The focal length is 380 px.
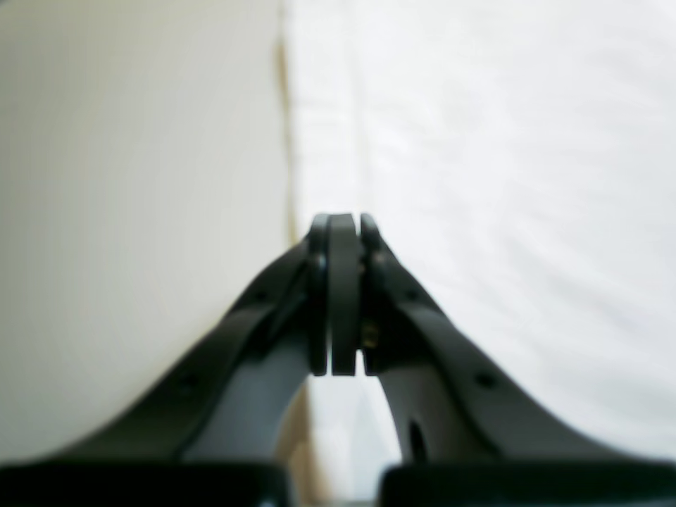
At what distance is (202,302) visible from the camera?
0.170 meters

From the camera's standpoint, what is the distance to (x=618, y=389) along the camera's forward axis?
0.119m

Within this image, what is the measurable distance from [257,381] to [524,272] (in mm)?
108

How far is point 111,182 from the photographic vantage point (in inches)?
8.25

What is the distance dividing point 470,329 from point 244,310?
88 mm

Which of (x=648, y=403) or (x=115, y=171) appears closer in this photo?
(x=648, y=403)

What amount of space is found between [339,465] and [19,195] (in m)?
0.234

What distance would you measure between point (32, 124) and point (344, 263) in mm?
256

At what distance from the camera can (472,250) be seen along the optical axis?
0.148 meters

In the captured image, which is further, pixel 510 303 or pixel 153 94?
pixel 153 94

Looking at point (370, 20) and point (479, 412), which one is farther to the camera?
point (370, 20)

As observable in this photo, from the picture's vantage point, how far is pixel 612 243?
0.445ft

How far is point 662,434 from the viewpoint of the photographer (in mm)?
112

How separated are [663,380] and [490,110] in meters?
0.120

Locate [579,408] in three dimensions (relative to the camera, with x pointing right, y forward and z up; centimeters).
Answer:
(7.7, 12.0, -4.9)

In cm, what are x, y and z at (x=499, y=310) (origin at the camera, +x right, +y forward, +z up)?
(5.8, 13.7, -2.1)

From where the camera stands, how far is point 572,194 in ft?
0.478

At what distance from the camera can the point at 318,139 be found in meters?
0.185

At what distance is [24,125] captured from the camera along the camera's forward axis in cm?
24.4

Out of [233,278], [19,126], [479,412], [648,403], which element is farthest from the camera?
[19,126]

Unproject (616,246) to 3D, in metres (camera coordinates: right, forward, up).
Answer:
(0.099, 0.135, 0.003)

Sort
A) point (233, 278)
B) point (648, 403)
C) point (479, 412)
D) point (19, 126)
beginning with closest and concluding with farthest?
point (479, 412)
point (648, 403)
point (233, 278)
point (19, 126)

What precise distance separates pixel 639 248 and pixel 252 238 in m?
0.151
